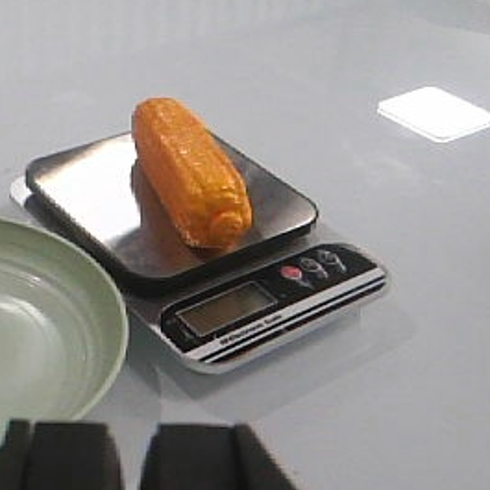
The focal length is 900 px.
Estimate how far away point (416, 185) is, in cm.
63.8
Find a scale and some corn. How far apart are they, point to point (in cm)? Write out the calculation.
Scale: at (224, 306), depth ≈ 47.8 cm
Corn: at (195, 178), depth ≈ 48.1 cm
Offset across the image ≈ 6.9 cm
Depth offset = 48.1 - 47.8 = 0.3 cm
Total distance = √(offset across the image² + depth offset²) = √(6.9² + 0.3²) = 6.9 cm
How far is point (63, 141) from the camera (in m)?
0.662
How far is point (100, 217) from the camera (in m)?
0.513
